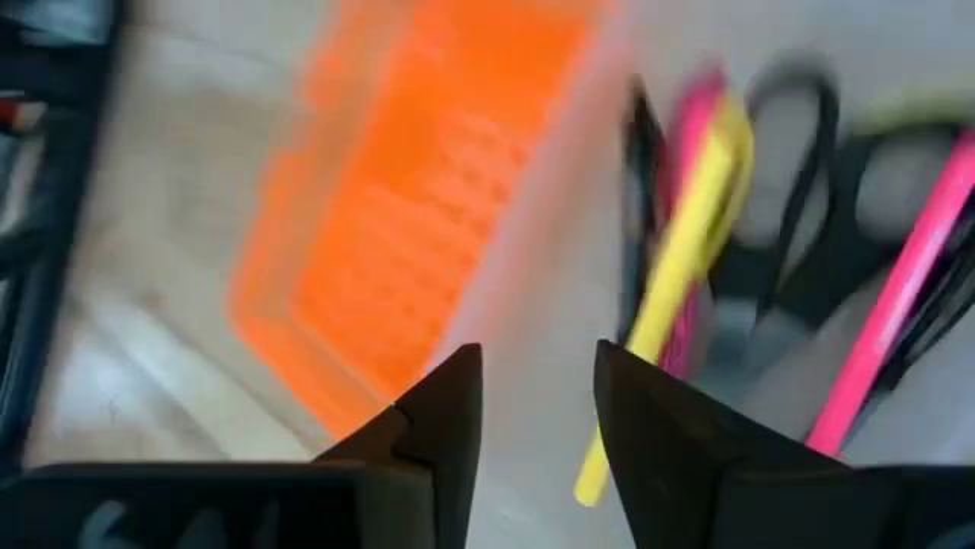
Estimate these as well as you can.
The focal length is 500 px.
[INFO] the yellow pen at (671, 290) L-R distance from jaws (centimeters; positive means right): 4.2
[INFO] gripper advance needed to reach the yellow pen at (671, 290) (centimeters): 3.8
